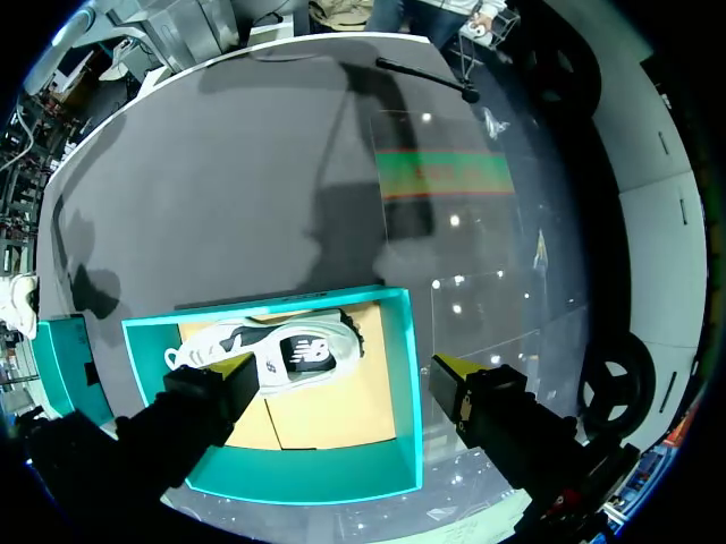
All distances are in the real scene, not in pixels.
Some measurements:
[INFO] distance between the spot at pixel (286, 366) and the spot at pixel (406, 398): 6.4 inches
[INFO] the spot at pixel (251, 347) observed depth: 10.0 inches
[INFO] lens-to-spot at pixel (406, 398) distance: 10.3 inches
